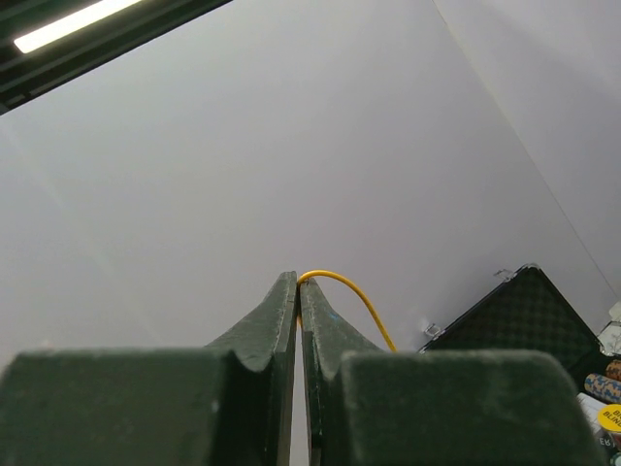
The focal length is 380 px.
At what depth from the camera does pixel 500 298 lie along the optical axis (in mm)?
716

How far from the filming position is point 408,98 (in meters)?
0.756

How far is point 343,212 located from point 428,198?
178 mm

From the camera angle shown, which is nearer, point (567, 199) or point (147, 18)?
point (567, 199)

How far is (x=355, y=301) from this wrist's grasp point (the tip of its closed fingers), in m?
0.569

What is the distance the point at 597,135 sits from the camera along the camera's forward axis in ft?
2.151

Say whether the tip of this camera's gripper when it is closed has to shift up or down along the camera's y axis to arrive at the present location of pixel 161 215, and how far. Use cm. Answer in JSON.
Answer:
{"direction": "up", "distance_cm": 5.4}

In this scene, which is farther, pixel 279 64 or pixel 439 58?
pixel 439 58

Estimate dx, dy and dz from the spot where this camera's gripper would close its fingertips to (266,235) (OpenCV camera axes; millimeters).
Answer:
(-63, -20, 527)

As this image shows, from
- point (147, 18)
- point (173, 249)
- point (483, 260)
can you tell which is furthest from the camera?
point (147, 18)

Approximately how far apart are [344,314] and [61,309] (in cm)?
47.0

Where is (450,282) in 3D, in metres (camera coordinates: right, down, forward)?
(0.291, 0.091, 0.746)

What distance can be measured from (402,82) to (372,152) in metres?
0.163

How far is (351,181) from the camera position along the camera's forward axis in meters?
0.718

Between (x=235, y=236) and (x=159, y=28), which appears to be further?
(x=159, y=28)

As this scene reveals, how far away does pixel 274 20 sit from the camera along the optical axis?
2.328 feet

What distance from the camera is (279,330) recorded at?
0.292ft

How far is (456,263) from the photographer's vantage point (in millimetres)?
752

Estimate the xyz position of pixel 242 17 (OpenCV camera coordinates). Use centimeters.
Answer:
(-11.2, -40.4, 69.8)

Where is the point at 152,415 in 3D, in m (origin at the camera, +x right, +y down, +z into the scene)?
(-0.012, 0.014, 0.030)

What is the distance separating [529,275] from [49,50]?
249.7 cm

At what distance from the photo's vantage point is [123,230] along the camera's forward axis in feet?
2.054

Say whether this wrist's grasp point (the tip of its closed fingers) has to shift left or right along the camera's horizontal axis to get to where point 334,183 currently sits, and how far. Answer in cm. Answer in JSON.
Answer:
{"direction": "right", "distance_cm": 6.0}

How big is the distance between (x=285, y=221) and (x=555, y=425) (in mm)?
659

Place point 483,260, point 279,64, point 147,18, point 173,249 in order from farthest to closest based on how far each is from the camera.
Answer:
1. point 147,18
2. point 483,260
3. point 279,64
4. point 173,249

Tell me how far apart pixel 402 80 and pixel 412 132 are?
0.108 meters

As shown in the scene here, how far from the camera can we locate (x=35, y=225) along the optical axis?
0.597 meters
